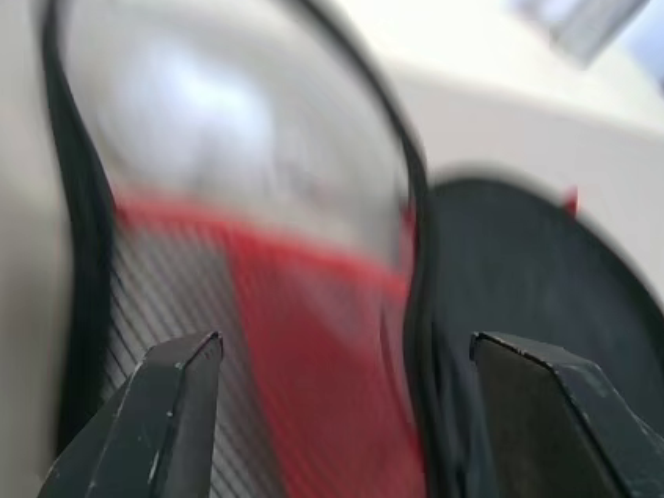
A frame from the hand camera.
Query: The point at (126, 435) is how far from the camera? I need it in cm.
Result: 6.5 cm
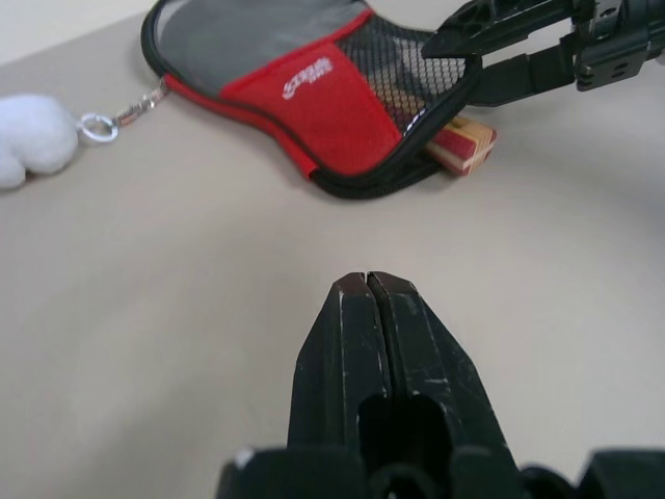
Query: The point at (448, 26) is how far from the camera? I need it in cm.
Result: 20.2 cm
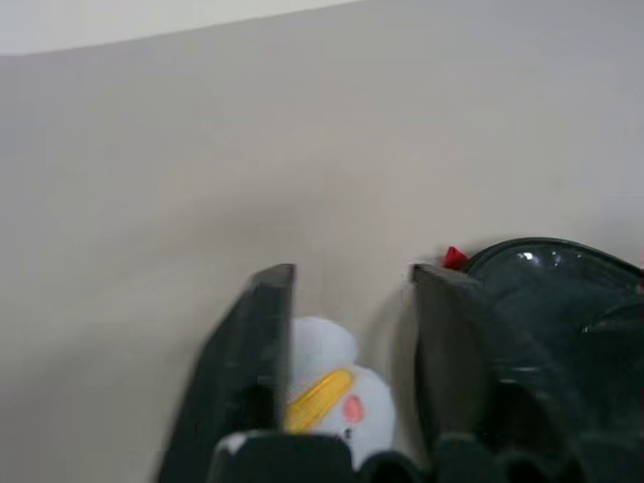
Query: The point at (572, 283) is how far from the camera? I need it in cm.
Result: 19.2 cm
